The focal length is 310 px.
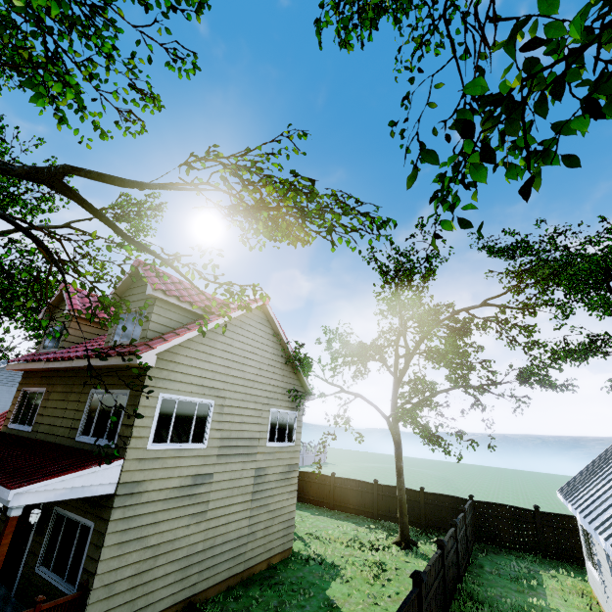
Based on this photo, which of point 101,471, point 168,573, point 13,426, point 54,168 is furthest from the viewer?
point 13,426

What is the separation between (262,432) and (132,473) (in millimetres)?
5025

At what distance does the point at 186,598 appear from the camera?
27.9 feet

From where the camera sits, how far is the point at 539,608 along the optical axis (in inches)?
361

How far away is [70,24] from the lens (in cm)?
646

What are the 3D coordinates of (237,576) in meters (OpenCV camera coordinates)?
(-2.20, 8.69, 10.07)

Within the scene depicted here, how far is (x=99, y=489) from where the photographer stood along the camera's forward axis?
7052 millimetres

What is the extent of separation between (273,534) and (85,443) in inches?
295

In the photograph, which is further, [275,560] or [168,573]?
[275,560]

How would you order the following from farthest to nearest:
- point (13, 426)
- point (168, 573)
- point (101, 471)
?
1. point (13, 426)
2. point (168, 573)
3. point (101, 471)

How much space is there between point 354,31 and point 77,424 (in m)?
13.7

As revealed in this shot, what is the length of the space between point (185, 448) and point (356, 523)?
1318 centimetres

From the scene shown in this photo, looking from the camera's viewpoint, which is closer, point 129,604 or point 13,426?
point 129,604

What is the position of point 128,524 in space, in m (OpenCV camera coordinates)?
(-4.20, 5.18, 7.45)

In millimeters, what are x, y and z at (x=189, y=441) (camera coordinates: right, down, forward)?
(-3404, 3952, 9176)

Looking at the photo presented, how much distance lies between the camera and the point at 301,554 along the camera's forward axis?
1245cm

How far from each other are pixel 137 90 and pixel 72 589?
490 inches

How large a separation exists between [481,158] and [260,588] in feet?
41.8

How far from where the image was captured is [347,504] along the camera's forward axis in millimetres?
19441

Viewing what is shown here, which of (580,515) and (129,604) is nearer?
(129,604)

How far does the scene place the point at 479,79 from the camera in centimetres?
180

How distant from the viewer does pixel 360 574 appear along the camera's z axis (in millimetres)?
11325

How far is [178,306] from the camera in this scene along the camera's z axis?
991cm
